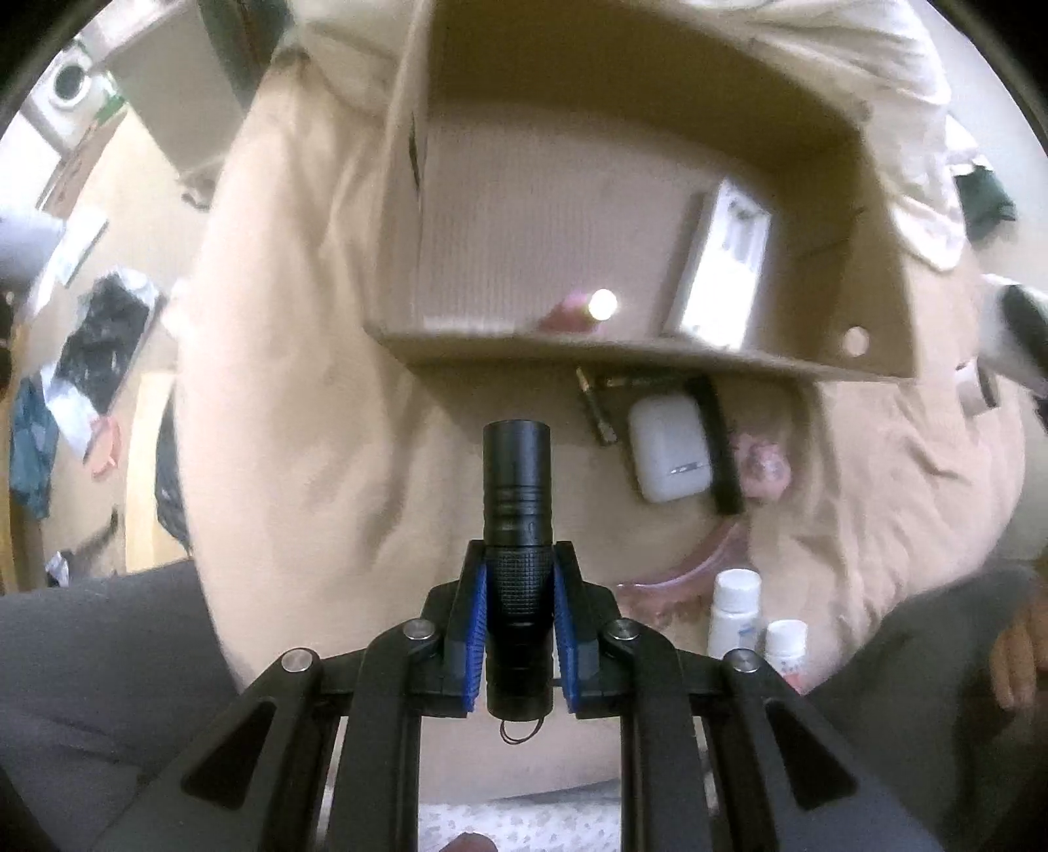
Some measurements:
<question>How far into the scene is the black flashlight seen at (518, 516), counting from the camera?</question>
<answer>0.113 m.</answer>
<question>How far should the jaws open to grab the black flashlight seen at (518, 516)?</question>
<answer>0.018 m.</answer>
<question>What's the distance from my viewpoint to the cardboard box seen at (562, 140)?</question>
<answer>0.203 m.</answer>
